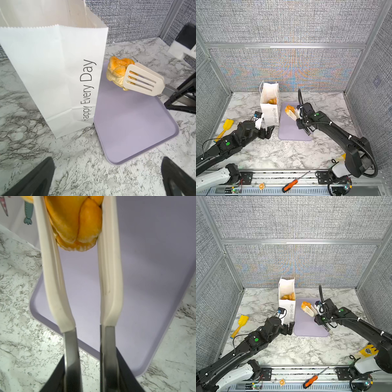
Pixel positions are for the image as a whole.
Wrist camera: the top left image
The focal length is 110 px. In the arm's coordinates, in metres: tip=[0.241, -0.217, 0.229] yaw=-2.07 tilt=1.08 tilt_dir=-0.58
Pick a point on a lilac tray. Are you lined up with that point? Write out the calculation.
Lilac tray: pixel (131, 122)
Spot straight below the gripper: (92, 176)
Offset right in the picture: about 0.120 m
Offset up in the picture: about 0.142 m
Picture right, in the arm's axes = (cos(yaw), sin(yaw)) = (cos(-2.07), sin(-2.07)) = (-0.479, -0.878)
Picture up, in the arm's axes = (-sin(yaw), cos(yaw)) = (0.878, -0.479)
Move = offset right * picture right + offset up * picture up = 0.120 * (-0.479, -0.878) + 0.142 * (0.878, -0.479) = (0.067, -0.173) m
New position = tip + move = (0.241, -0.217) + (0.067, -0.173) = (0.308, -0.390) m
Length of the move = sqrt(0.067^2 + (-0.173)^2) = 0.186 m
Lined up (within 0.02 m)? 0.186 >= 0.02, so no
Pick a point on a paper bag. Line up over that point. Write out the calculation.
Paper bag: pixel (55, 68)
Spot straight below the gripper: (92, 176)
Offset right in the picture: about -0.067 m
Offset up in the picture: about 0.107 m
Picture right, in the arm's axes = (cos(yaw), sin(yaw)) = (cos(-2.07), sin(-2.07)) = (-0.479, -0.878)
Picture up, in the arm's axes = (-sin(yaw), cos(yaw)) = (0.878, -0.479)
Move = offset right * picture right + offset up * picture up = -0.067 * (-0.479, -0.878) + 0.107 * (0.878, -0.479) = (0.126, 0.008) m
New position = tip + move = (0.241, -0.217) + (0.126, 0.008) = (0.367, -0.209) m
Length of the move = sqrt(0.126^2 + 0.008^2) = 0.126 m
Lined up already (within 0.02 m)? 0.126 >= 0.02, so no
